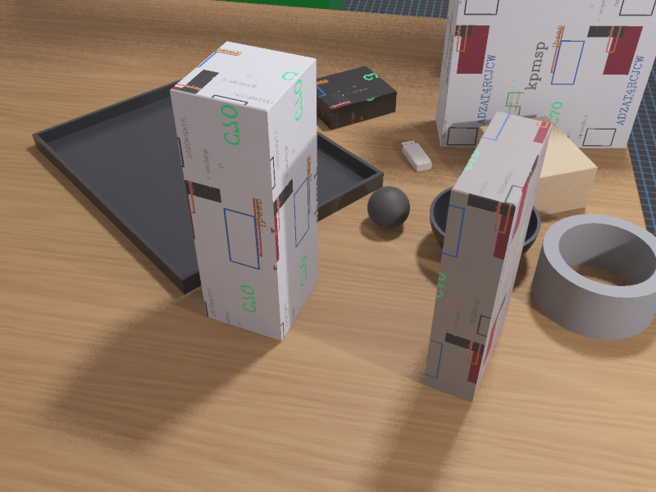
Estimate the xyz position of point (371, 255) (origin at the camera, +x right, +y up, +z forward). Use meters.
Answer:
(0.039, -0.009, 0.643)

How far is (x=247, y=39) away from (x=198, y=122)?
21.92 inches

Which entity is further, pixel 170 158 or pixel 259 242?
pixel 170 158

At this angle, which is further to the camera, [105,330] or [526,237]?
[526,237]

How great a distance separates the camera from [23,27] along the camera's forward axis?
1.002m

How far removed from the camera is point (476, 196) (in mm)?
410

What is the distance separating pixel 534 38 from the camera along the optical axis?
0.691 m

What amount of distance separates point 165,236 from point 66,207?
0.377 ft

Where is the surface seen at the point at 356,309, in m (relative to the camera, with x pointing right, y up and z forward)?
(0.024, -0.053, 0.592)

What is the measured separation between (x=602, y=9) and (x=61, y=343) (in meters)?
0.567

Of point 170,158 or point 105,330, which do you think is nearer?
point 105,330

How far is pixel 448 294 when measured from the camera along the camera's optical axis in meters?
0.466

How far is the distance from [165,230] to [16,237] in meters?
0.137

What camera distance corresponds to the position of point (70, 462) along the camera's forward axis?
19.07 inches

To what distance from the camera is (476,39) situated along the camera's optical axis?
0.692 m

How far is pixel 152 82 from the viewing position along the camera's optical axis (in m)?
0.883

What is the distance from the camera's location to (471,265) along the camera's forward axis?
44.2cm

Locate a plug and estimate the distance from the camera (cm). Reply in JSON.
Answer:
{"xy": [416, 156], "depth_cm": 74.5}
